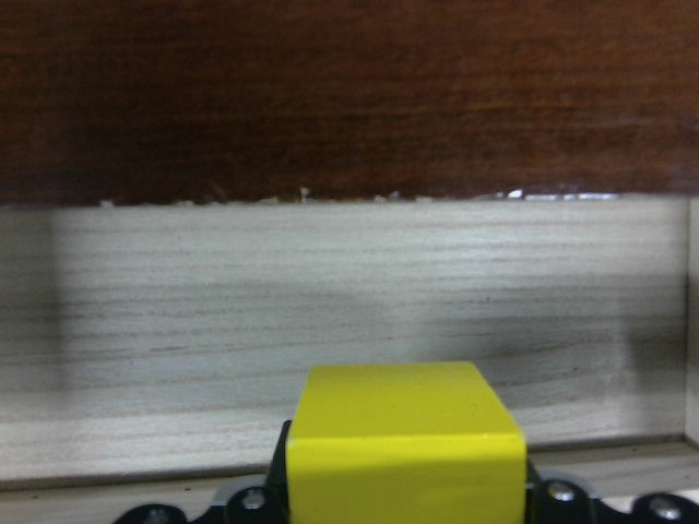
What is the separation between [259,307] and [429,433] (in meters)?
0.117

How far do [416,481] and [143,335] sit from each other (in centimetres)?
14.3

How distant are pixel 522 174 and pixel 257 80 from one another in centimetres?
6.8

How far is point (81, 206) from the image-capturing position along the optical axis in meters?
0.119

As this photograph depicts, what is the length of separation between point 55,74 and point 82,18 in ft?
0.048

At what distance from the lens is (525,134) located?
0.412ft

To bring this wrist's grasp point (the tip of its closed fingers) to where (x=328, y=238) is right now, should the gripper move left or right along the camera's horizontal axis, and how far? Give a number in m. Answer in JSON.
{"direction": "left", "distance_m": 0.023}

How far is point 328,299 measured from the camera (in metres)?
0.213

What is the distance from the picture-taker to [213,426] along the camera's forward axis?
8.42 inches

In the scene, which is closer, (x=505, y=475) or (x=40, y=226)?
(x=505, y=475)

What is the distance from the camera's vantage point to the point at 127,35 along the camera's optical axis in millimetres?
117

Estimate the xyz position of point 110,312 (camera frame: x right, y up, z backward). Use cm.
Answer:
(-9.9, -2.0, -20.7)

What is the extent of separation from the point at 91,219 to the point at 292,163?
0.400ft

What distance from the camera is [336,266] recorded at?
0.697ft

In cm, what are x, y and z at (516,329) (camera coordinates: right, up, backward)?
(7.1, -2.8, -22.0)

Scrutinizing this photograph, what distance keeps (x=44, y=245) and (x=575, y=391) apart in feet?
0.764

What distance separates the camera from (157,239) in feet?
0.676

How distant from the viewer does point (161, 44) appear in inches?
4.65

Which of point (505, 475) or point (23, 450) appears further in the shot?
point (23, 450)

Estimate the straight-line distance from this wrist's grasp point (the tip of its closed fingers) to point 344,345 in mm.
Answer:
62

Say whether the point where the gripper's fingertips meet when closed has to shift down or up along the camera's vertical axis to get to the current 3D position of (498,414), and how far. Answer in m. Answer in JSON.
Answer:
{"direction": "up", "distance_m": 0.023}

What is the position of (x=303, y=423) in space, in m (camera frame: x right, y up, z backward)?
(-0.011, -0.036, -0.115)

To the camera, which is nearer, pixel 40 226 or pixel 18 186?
pixel 18 186

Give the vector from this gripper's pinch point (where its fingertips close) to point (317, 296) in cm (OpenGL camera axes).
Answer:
(-2.7, 4.4, -5.3)

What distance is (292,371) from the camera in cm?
21.5
